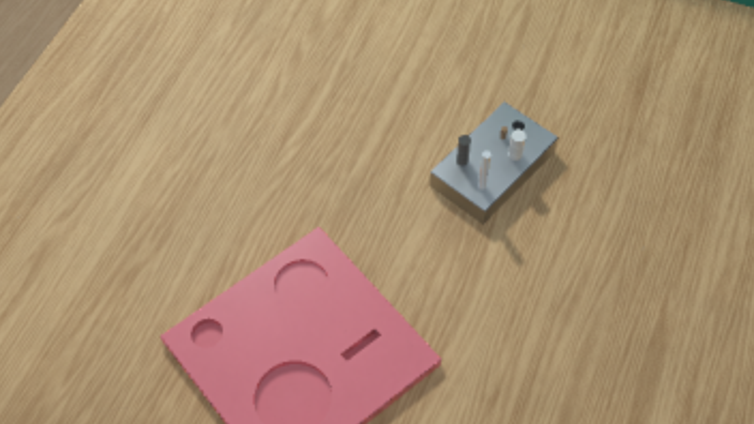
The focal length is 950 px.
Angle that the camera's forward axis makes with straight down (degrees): 32 degrees
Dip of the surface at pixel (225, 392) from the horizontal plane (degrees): 0 degrees
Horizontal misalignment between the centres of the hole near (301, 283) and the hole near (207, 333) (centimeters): 7 cm
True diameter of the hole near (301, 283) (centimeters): 4 cm
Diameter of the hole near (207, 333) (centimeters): 2 cm
